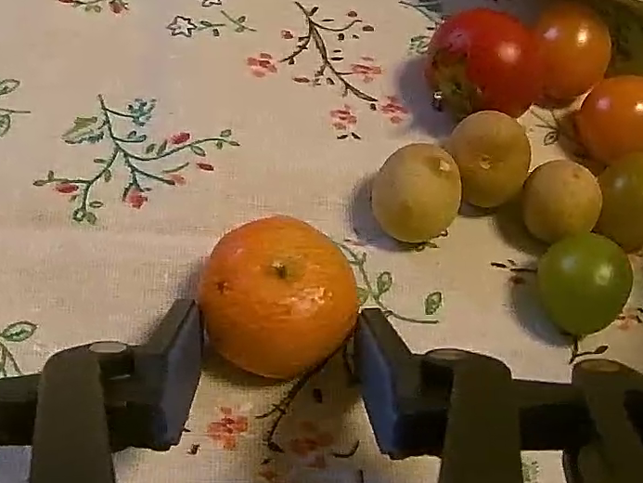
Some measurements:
The span of the small orange at <279, 299> from edge to edge is 0.03 meters.
Between the floral cloth and the green tomato at <584, 279>, the more distant from the lens is the floral cloth.
The distance between the lens and the small orange at <279, 299> is 0.14 meters.
